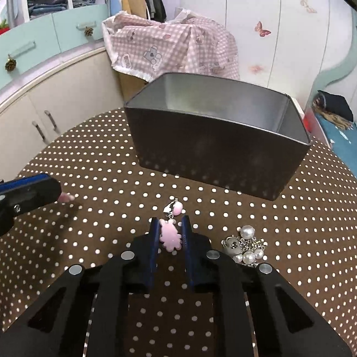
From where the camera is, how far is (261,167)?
0.117 meters

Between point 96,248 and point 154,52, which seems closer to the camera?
point 96,248

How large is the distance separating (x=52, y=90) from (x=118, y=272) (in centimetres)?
73.1

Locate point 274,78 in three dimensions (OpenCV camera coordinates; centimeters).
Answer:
(78.0, -80.5, 102.7)

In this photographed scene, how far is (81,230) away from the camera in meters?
0.126

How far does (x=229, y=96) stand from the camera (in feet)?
0.556

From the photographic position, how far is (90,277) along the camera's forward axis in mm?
61

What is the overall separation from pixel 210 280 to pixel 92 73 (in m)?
0.881

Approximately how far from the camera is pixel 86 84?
2.028 ft

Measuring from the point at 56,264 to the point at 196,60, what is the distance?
28.50 inches

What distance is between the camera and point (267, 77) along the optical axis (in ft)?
3.441

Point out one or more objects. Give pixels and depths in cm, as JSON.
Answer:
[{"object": "pink bear charm", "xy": [170, 238], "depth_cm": 11.6}, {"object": "dark open metal box", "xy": [216, 132], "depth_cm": 10.9}]

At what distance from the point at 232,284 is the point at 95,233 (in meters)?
0.114

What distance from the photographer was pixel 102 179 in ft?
0.528

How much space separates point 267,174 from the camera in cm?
12.0

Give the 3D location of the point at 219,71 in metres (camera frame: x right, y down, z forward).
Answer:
(0.229, -0.579, 0.775)

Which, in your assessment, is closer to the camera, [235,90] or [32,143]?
[235,90]

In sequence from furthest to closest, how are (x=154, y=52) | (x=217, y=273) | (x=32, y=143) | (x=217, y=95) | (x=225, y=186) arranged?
(x=154, y=52), (x=32, y=143), (x=217, y=95), (x=225, y=186), (x=217, y=273)
